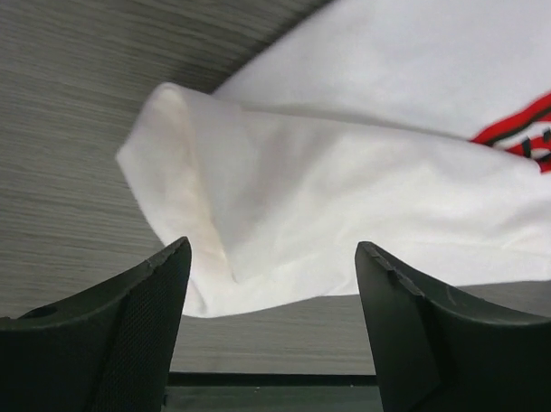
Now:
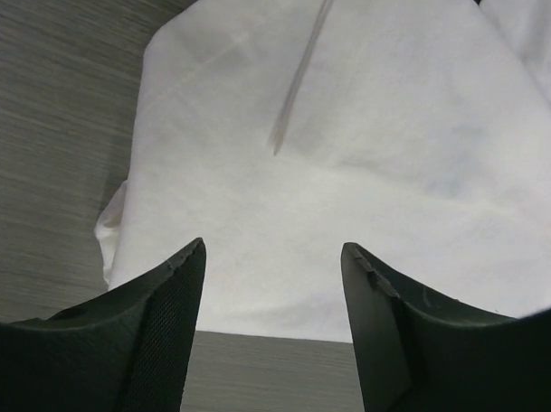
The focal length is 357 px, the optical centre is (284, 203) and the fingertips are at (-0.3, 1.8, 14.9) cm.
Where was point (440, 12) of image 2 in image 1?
out of view
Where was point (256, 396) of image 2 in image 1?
[286, 332]
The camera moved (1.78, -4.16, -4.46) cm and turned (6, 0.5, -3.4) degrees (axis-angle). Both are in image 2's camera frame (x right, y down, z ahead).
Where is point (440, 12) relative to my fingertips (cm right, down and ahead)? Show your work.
Same point in image 1: out of view, so can't triangulate
Estimated depth ≈ 19.1 cm
Right of the camera ≈ 8.5 cm
Down from the camera ≈ -10.4 cm
Offset = (right, down, depth) - fingertips = (8.5, -10.4, 19.1) - (-0.3, 1.8, 14.9) = (8.8, -12.2, 4.2) cm
Between the fingers? no
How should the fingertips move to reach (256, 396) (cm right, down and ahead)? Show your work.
Same point in image 1: (286, 332)
Lens distortion: small, but there's too little parallax to triangulate reliably
Estimated depth ≈ 34.2 cm
Right of the camera ≈ -2.7 cm
Down from the camera ≈ 18.7 cm
Offset = (right, down, depth) - fingertips = (-2.7, 18.7, 34.2) - (-0.3, 1.8, 14.9) = (-2.4, 16.9, 19.3) cm
Between the fingers? no
